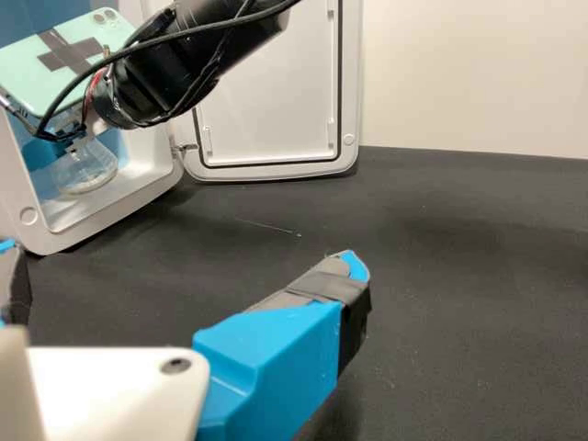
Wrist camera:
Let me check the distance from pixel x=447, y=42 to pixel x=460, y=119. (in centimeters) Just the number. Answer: 12.1
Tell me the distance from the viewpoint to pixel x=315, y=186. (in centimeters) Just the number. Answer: 60.4
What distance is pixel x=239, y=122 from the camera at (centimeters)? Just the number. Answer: 60.1
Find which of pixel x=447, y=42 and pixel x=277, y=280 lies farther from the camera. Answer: pixel x=447, y=42
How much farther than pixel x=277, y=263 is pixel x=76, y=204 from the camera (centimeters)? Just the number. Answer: 9.0
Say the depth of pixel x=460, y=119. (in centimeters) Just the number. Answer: 68.0
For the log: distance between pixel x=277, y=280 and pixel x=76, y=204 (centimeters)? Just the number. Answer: 29.1
